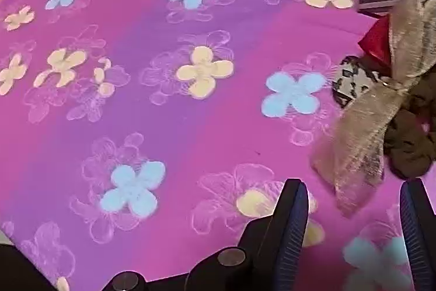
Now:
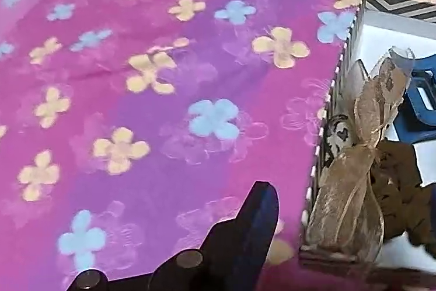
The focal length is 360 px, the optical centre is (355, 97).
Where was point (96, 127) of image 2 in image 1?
out of view
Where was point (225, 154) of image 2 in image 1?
out of view
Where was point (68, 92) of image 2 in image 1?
out of view
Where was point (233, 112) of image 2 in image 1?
out of view
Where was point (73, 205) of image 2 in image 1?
out of view
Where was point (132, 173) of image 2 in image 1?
out of view
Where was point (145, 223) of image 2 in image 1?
out of view
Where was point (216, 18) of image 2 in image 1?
out of view
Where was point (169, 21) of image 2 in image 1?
out of view
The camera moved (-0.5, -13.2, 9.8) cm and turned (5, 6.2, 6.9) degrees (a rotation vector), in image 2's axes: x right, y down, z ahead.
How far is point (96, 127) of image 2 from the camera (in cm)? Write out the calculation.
In image 1: out of view, so can't triangulate
Estimated depth ≈ 21.3 cm
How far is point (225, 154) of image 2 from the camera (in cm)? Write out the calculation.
In image 1: out of view, so can't triangulate
Estimated depth ≈ 21.8 cm
